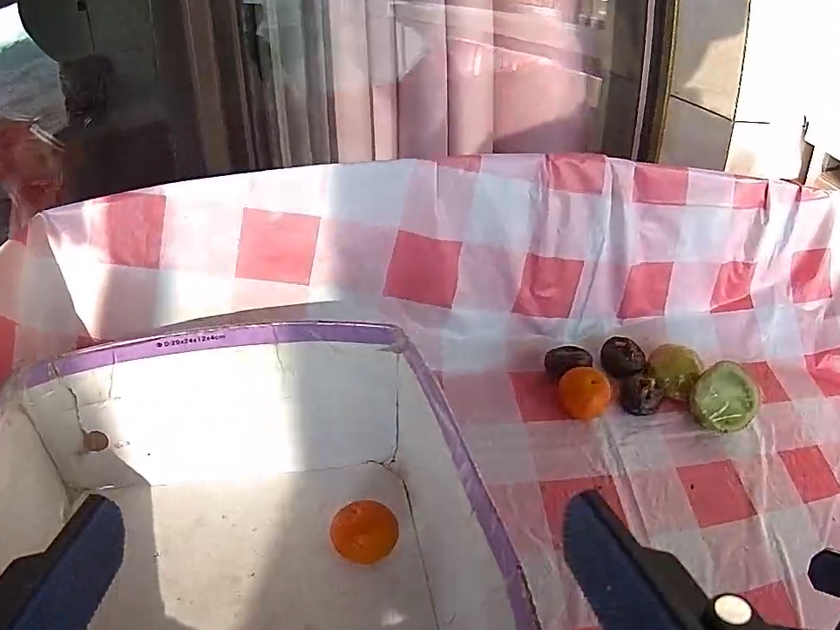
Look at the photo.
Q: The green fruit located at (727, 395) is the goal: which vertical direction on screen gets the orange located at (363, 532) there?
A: Up
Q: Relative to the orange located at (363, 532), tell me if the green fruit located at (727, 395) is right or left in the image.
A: Right
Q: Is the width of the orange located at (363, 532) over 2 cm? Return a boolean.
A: True
